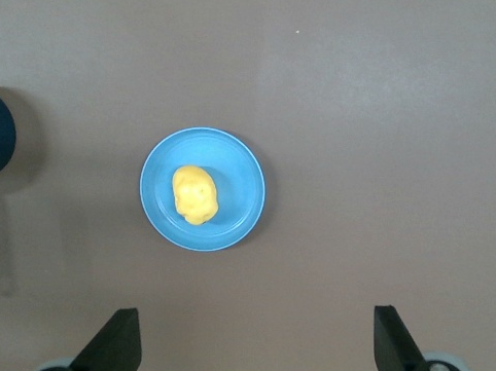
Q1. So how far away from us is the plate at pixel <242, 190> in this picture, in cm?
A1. 63.6 centimetres

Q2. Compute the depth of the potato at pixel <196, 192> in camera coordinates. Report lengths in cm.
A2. 59.4 centimetres

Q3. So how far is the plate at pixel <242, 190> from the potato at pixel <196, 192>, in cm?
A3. 7.7 centimetres

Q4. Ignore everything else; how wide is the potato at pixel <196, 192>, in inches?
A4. 2.5 inches

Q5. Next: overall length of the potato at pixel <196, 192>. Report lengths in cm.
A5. 8.9 centimetres

